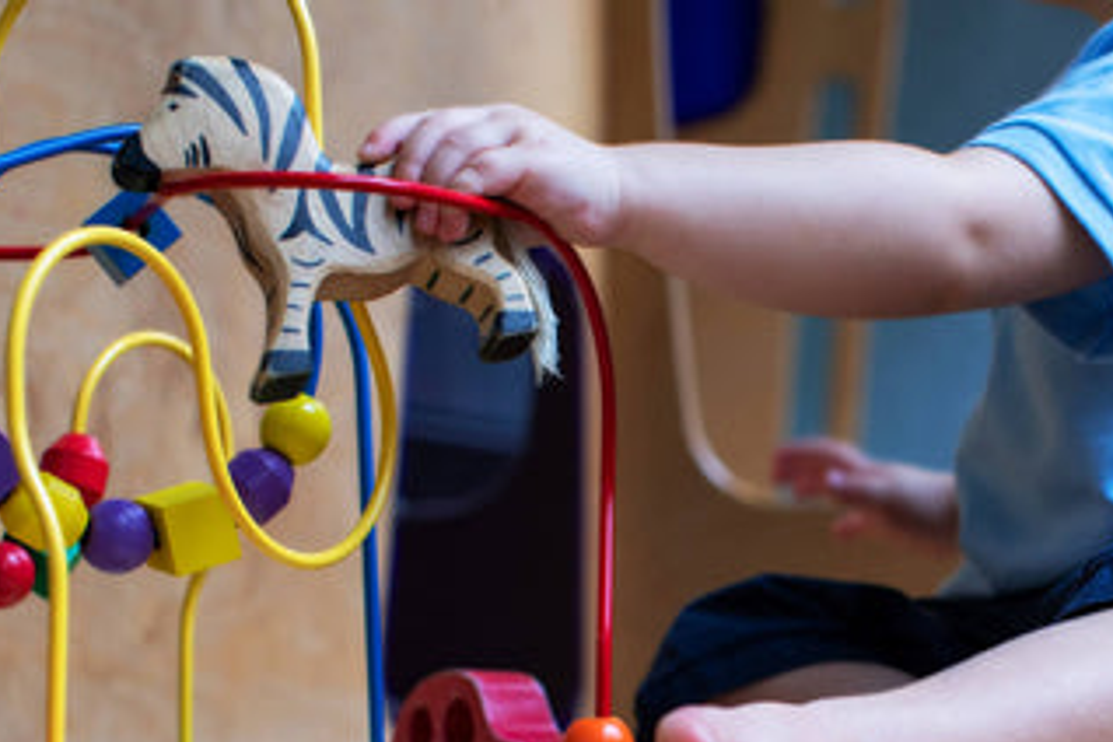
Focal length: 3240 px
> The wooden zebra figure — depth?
1122 millimeters
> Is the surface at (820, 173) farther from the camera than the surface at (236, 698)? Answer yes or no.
no
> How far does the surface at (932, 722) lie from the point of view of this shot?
1097 millimeters
